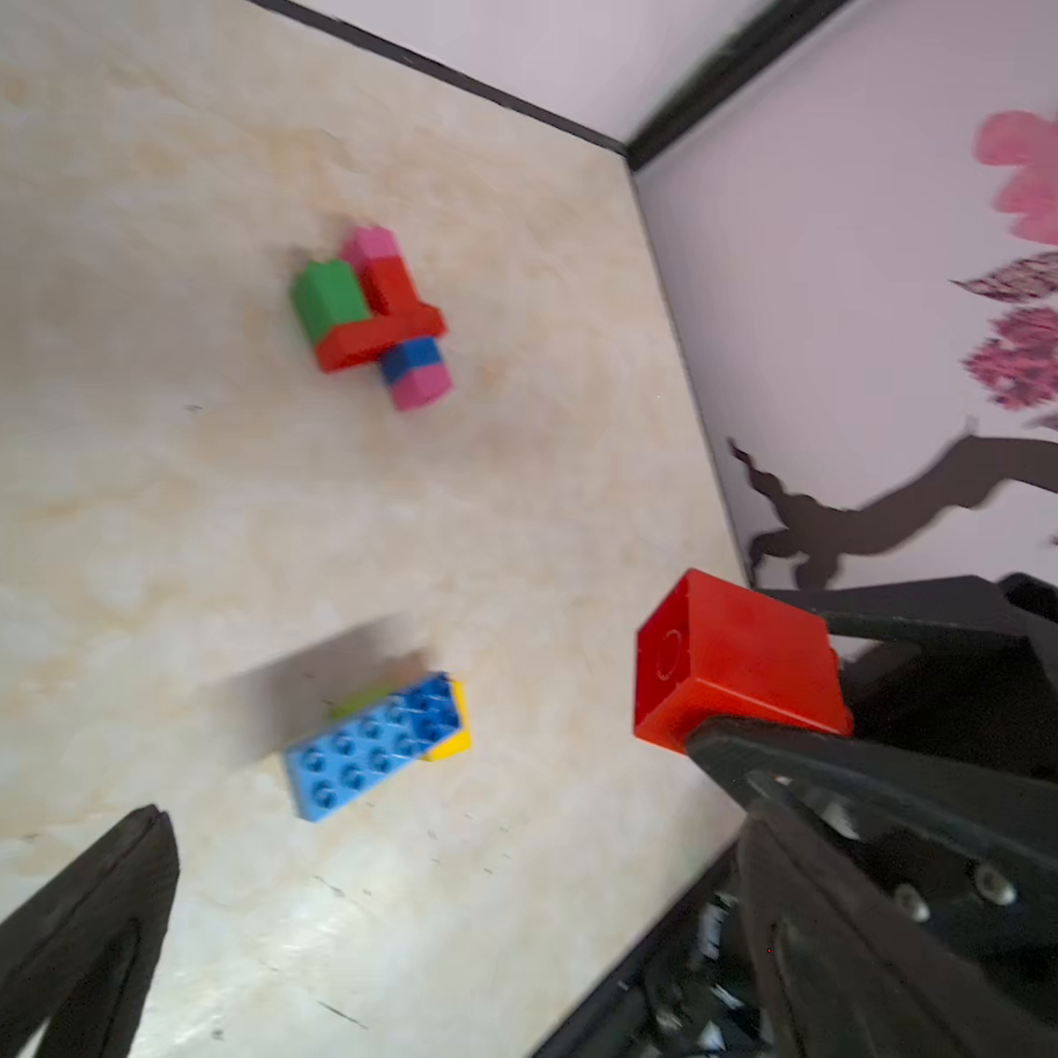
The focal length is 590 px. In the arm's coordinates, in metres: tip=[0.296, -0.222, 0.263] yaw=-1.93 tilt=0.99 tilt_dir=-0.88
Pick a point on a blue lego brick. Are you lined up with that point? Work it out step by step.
Blue lego brick: at (332, 765)
Where the gripper would land if it went straight down: (136, 773)
Offset right in the image ≈ 0.075 m
Offset up in the image ≈ 0.002 m
Image right, in the arm's axes = (cos(yaw), sin(yaw)) = (cos(-1.93), sin(-1.93)) = (-0.352, -0.936)
Image up, in the arm's axes = (-sin(yaw), cos(yaw)) = (0.936, -0.352)
Move = offset right × image right + offset up × image up = 0.075 × (-0.352, -0.936) + 0.002 × (0.936, -0.352) = (-0.025, -0.071) m
New position = tip + move = (0.296, -0.222) + (-0.025, -0.071) = (0.271, -0.293) m
Length of the move = √((-0.025)² + (-0.071)²) = 0.075 m
Lined up (within 0.02 m)? 0.075 ≥ 0.02, so no
